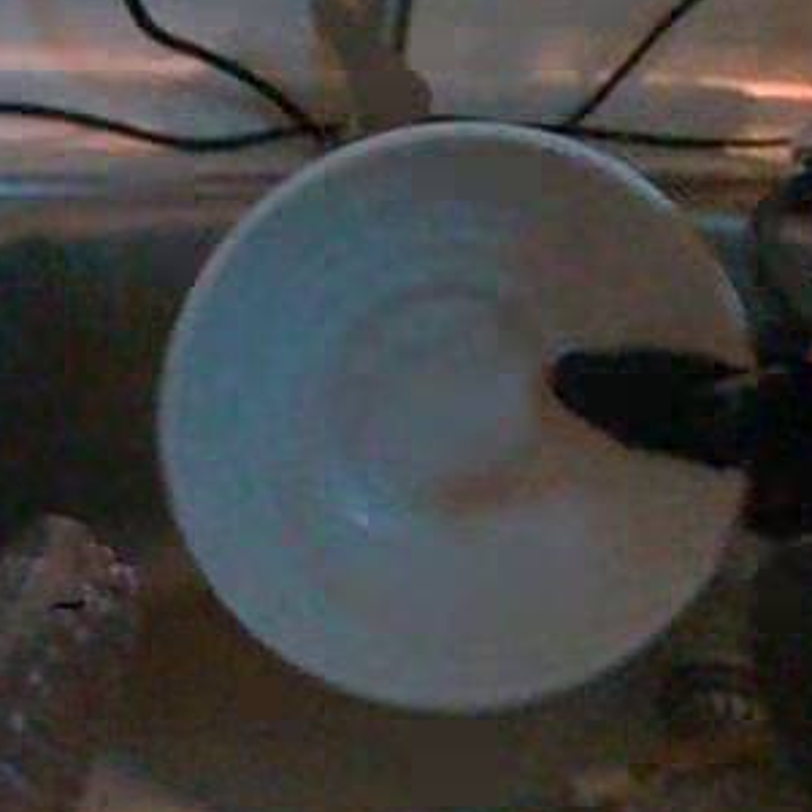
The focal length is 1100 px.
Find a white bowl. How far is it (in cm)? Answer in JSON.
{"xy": [388, 496], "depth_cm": 33.4}
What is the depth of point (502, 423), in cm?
32.6
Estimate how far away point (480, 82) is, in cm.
58.1
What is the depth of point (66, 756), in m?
0.08
